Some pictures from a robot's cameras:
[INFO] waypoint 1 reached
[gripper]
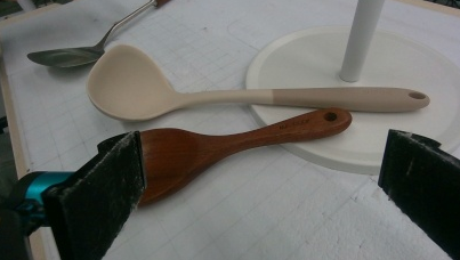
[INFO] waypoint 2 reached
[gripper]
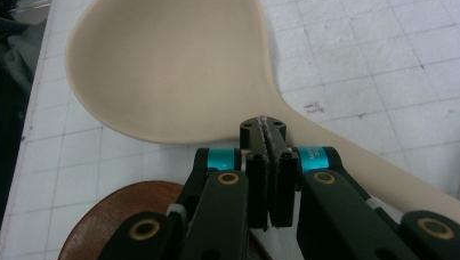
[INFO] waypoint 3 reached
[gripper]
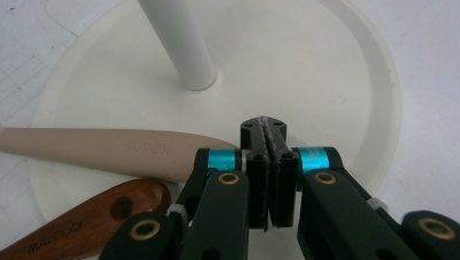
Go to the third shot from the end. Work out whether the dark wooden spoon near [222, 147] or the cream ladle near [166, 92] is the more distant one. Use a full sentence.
Of the dark wooden spoon near [222, 147] and the cream ladle near [166, 92], the one sitting further away is the cream ladle.
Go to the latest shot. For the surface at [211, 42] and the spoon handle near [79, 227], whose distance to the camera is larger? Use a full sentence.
Between the spoon handle near [79, 227] and the surface at [211, 42], the one that lies farther from the camera is the surface at [211, 42].
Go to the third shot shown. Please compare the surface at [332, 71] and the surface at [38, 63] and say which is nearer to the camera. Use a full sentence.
Between the surface at [332, 71] and the surface at [38, 63], the lens is nearest to the surface at [332, 71].
